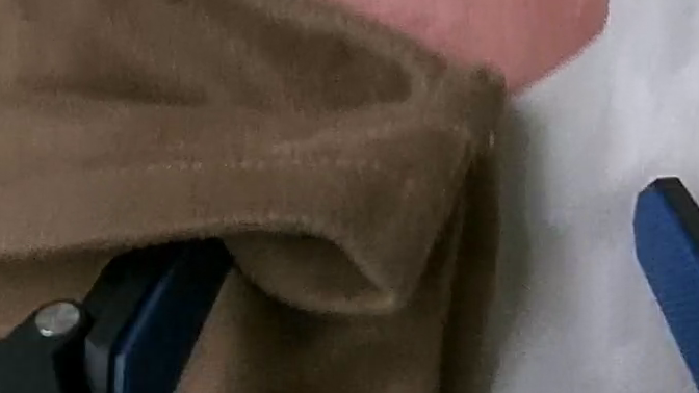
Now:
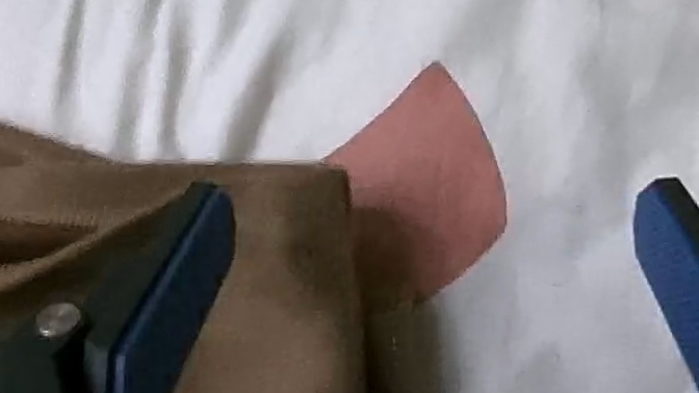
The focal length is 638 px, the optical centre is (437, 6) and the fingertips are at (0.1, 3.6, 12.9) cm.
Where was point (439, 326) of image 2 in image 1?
[528, 130]
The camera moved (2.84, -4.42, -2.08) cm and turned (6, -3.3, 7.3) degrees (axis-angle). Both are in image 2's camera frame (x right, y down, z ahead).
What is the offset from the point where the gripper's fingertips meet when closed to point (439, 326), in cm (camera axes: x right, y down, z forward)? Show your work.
Same point in image 1: (528, 130)
Lens distortion: noticeable, but triangulation still works here
With the camera's turn undone = (528, 130) rotated by (-6, 3.3, -7.3) degrees = (589, 187)
Shift in x = 589 - 439 = 150 px
Pixels from centre = 589 - 437 = 152 px
Depth = (focal length * move right - pixels from centre * move ahead) / shift = (638 * 2.84 - 152 * (-2.08)) / 150 = (1811.92 - (-316.16)) / 150 = 2128.08 / 150 = 14.2 cm
Right of the camera ~ 0.0 cm
Down from the camera ~ 7.8 cm
From the fingertips = (right, down, depth) - fingertips = (0.0, 7.8, 14.2) - (0.1, 3.6, 12.9) = (-0.1, 4.2, 1.3) cm
Is that point where the fingertips would close? no
